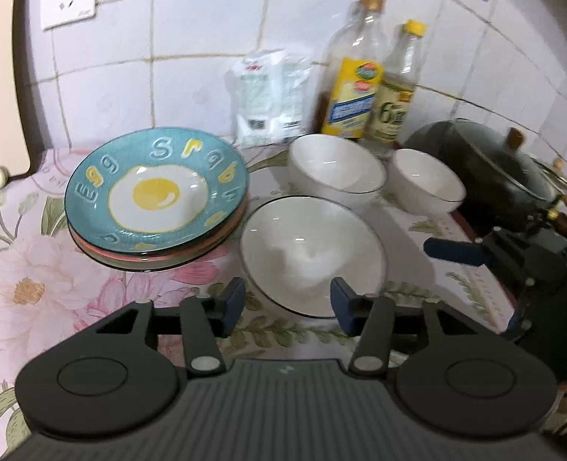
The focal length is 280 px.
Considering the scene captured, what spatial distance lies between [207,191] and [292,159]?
9.9 centimetres

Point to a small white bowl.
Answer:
(424, 182)

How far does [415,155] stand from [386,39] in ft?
0.660

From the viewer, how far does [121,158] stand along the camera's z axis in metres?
0.292

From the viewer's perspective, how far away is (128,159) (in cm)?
29.8

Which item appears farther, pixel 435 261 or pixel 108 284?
pixel 435 261

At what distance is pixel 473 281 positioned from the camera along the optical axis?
0.305 metres

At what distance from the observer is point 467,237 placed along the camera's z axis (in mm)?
361

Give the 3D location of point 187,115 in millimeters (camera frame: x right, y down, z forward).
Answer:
(-146, -174, 379)

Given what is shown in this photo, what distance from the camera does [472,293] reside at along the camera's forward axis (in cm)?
29.2

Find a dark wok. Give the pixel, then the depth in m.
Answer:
(486, 163), 0.346 m

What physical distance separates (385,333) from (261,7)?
0.391 metres

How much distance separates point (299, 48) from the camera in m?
0.343

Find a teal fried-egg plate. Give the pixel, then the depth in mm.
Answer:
(158, 197), 275 mm

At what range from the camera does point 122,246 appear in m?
0.211

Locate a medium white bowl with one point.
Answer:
(338,167)

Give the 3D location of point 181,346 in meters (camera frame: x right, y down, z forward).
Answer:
(-0.083, 0.096, 0.203)

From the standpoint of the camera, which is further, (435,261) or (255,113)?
(255,113)

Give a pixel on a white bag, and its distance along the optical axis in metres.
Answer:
(270, 93), 0.352 metres

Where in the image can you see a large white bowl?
[312,249]

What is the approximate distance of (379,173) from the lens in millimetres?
323

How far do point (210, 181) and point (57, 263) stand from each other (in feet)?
0.658

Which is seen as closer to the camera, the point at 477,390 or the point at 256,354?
the point at 477,390
